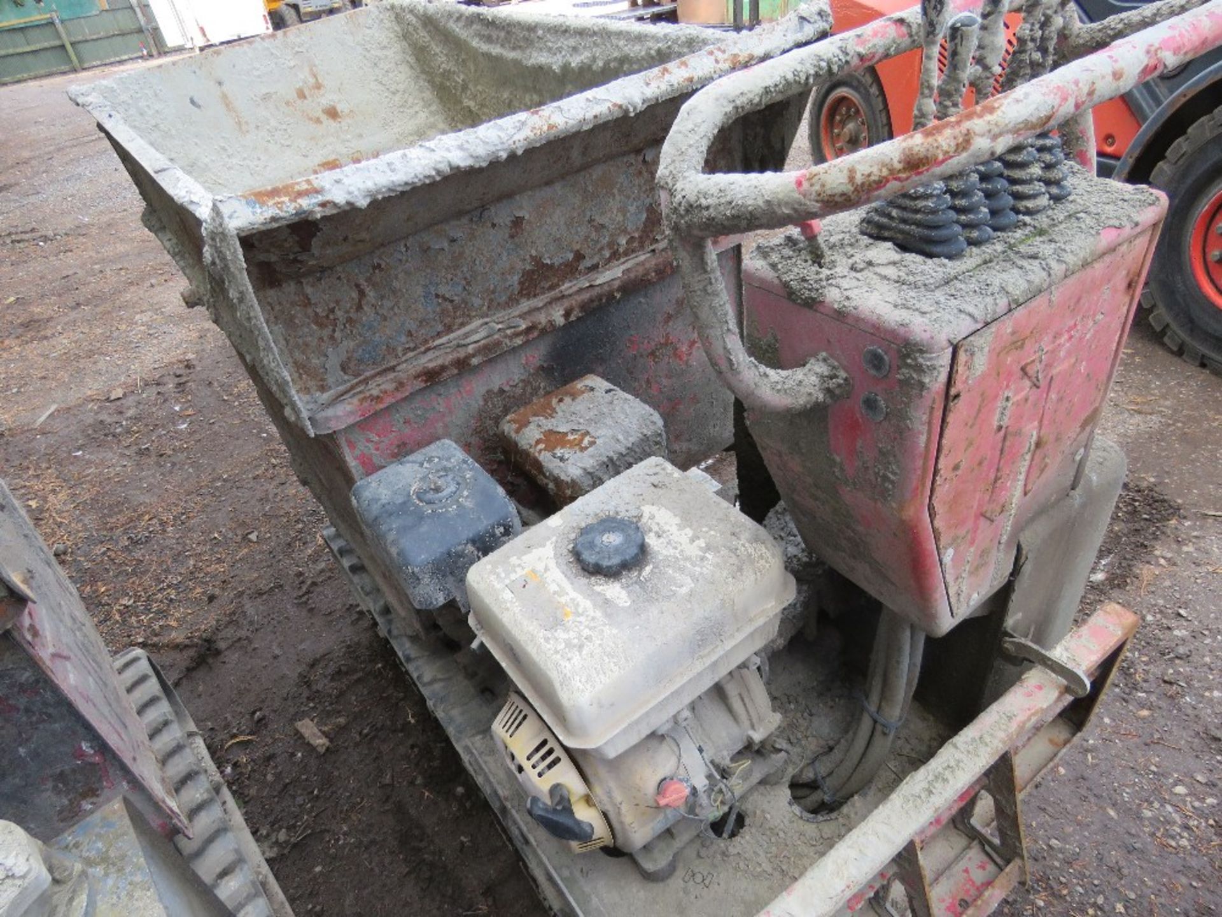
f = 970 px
(1) I'd like the distance from the camera to the black fuel cap at pixel [610, 546].
[A] 33 inches
[B] 60 inches
Solution: [A] 33 inches
(2) Is the breadth of the black fuel cap at pixel [610, 546] smaller than 5 inches?
[A] No
[B] Yes
Solution: [B] Yes
